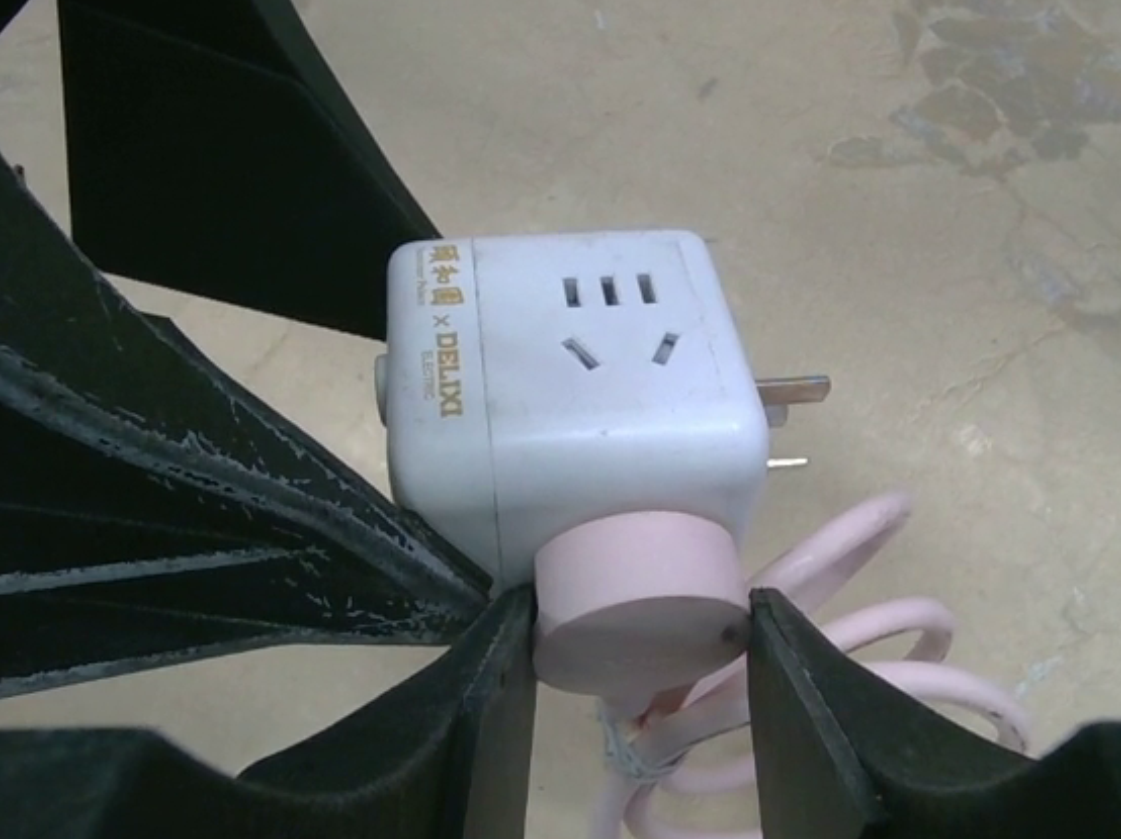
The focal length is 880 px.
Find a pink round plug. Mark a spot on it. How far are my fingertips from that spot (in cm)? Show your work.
Where the fingertips would meet: at (644, 605), depth: about 14.8 cm
Pink round plug: at (642, 583), depth: about 12.7 cm
Ahead = object depth - fingertip depth = 12.7 - 14.8 = -2.1 cm
Right of the fingertips: about 0.0 cm
Down from the fingertips: about -0.7 cm
Distance = sqrt(ahead^2 + right^2 + down^2) = sqrt((-2.1)^2 + 0.0^2 + (-0.7)^2) = 2.2 cm
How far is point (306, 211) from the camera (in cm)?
15.2
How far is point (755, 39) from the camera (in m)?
0.334
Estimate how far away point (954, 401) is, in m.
0.293
